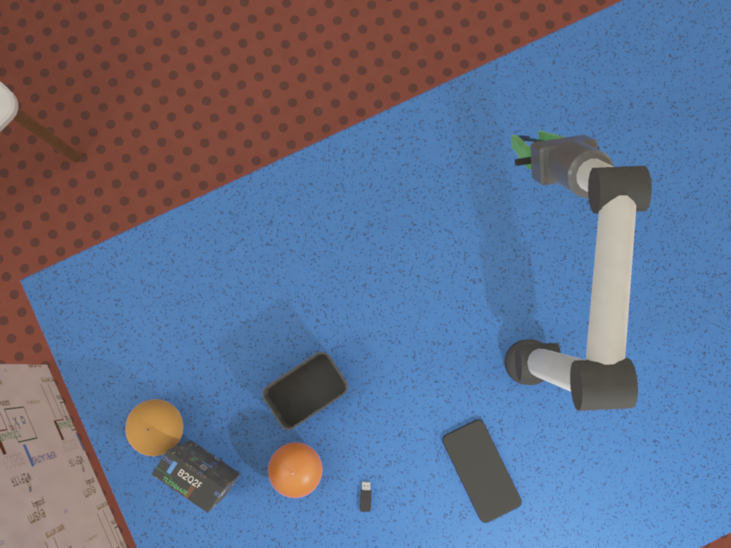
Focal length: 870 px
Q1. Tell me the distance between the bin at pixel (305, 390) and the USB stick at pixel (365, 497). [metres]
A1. 0.18 m

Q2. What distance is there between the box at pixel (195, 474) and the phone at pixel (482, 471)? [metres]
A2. 0.43 m

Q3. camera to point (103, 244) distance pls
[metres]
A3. 1.34 m

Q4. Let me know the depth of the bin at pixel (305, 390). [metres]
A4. 1.32 m

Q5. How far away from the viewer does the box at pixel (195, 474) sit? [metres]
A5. 1.16 m

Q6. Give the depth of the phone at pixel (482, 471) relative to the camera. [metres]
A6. 1.30 m

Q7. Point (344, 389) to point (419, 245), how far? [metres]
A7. 0.25 m

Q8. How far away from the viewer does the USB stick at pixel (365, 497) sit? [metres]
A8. 1.30 m

